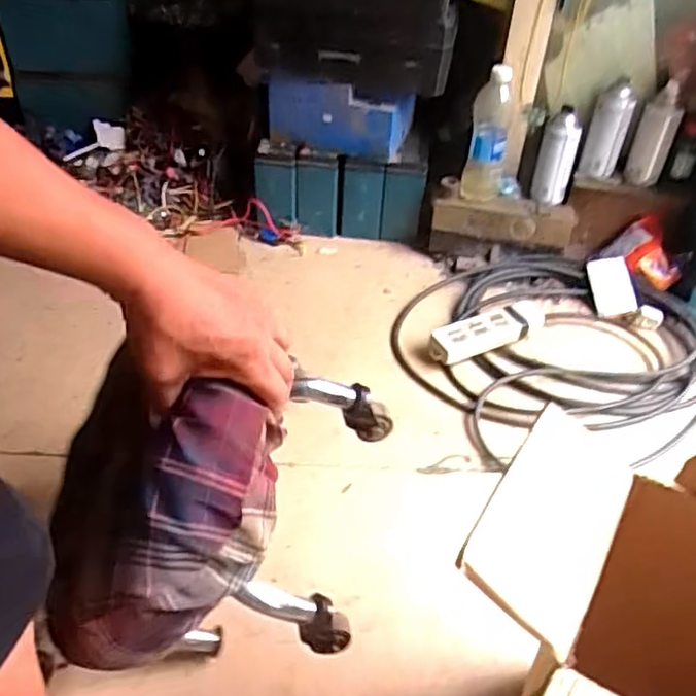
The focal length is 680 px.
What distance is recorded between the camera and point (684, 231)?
1250 millimetres

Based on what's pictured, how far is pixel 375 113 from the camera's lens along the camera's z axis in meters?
1.169

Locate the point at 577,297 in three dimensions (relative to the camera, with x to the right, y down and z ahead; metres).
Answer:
(0.409, -0.091, 1.216)

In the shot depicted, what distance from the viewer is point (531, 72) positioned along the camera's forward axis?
116.6cm

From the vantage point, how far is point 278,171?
1255 millimetres

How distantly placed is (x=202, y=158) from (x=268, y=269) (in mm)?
320

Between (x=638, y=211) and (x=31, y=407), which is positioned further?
(x=638, y=211)

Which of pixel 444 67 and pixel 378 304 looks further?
pixel 378 304

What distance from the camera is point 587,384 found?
1.048m

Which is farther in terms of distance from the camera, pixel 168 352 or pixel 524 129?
pixel 524 129

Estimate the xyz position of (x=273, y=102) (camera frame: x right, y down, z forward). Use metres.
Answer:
(-0.131, -0.430, 1.193)

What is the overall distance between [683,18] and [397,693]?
3.644ft

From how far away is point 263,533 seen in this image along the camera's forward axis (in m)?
0.511

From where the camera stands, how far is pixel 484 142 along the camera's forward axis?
1180 millimetres

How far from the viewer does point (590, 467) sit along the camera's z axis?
994 millimetres

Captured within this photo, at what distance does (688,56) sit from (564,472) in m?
0.741

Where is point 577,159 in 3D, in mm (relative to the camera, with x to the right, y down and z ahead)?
(406, -335, 1208)

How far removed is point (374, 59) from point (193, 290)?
78.1 centimetres

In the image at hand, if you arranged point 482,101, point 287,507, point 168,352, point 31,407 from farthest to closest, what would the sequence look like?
point 482,101
point 31,407
point 287,507
point 168,352

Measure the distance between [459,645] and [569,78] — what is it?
92.2cm

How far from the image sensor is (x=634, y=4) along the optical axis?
1.110 meters

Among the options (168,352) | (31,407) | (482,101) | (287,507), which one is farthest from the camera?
(482,101)

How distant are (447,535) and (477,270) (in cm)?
55.5
